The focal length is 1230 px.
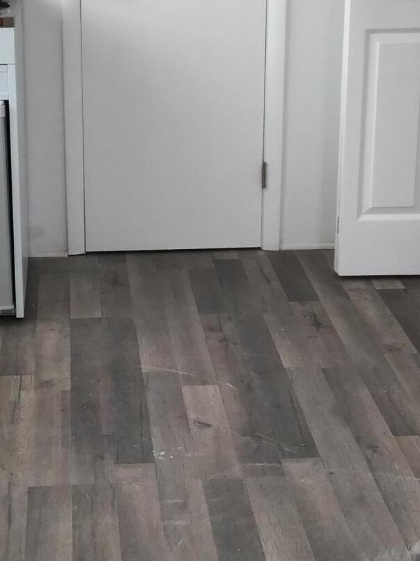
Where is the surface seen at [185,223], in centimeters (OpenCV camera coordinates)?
(-9, -21, 445)

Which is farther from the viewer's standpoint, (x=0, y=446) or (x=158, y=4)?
(x=158, y=4)

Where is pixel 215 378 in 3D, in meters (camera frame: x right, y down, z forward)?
(0.01, 0.28, 3.54)

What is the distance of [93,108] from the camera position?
4263 millimetres

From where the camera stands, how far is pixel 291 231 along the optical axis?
177 inches

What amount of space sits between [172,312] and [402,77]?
109 cm

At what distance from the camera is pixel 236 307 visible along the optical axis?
13.2 feet

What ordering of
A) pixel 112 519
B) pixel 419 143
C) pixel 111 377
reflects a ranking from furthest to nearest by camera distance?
pixel 419 143 > pixel 111 377 > pixel 112 519

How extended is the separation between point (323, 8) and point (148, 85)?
66 centimetres

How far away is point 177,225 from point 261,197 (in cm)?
32

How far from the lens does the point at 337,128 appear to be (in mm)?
4389

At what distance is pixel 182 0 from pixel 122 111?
440mm

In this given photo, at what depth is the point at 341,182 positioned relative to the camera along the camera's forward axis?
4167 mm

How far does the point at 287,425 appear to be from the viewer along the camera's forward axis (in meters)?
3.29

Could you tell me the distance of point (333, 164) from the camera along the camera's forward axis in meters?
4.44

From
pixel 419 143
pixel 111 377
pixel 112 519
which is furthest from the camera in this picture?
pixel 419 143

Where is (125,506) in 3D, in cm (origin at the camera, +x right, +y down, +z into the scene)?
(-20, 52, 291)

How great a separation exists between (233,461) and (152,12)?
174cm

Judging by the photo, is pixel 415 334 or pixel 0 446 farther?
pixel 415 334

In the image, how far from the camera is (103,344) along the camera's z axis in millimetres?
3752

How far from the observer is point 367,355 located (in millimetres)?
3715

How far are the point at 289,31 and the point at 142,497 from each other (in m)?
1.92
